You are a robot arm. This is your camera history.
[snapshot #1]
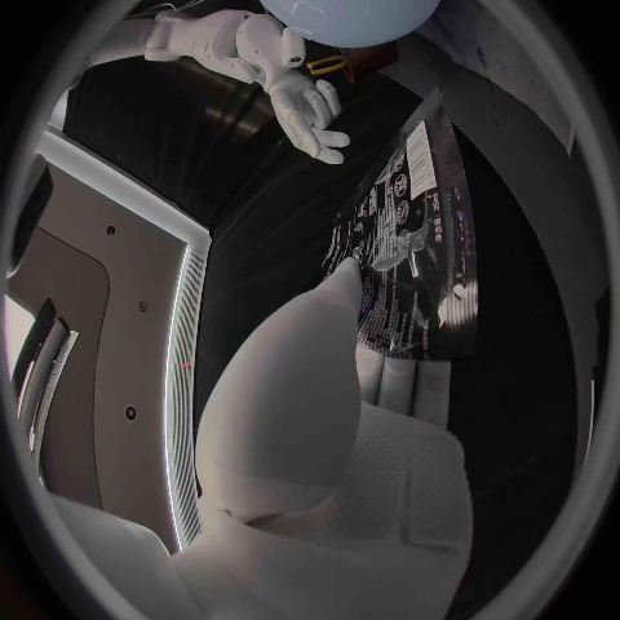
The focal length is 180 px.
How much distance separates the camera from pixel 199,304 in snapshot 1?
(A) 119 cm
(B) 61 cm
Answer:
(A)
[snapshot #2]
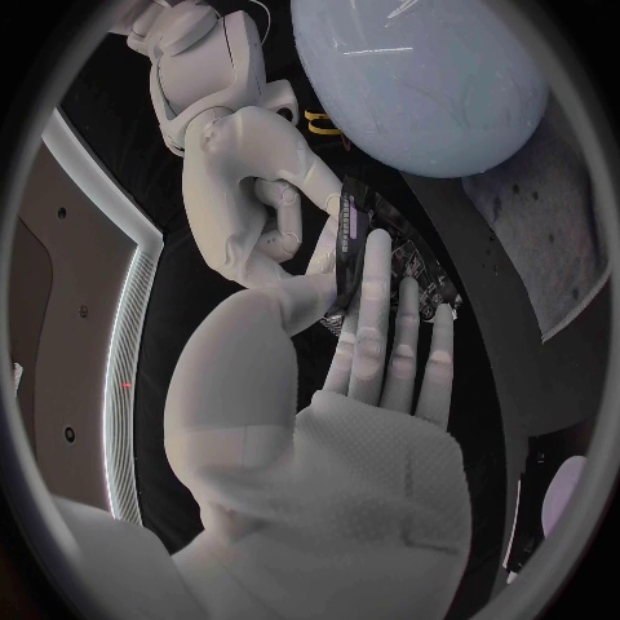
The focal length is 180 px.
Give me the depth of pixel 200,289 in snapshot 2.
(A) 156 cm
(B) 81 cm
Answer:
(B)
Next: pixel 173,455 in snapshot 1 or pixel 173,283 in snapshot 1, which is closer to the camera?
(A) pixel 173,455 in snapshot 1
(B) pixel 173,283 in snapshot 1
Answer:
(A)
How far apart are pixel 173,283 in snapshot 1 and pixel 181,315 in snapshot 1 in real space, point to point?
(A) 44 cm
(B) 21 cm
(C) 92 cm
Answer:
(B)
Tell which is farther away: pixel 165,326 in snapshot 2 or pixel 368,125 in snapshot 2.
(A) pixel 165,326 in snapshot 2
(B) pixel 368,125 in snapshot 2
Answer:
(A)
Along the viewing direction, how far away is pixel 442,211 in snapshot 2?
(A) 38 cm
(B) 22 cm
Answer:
(B)
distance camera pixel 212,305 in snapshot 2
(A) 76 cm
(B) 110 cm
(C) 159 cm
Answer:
(A)
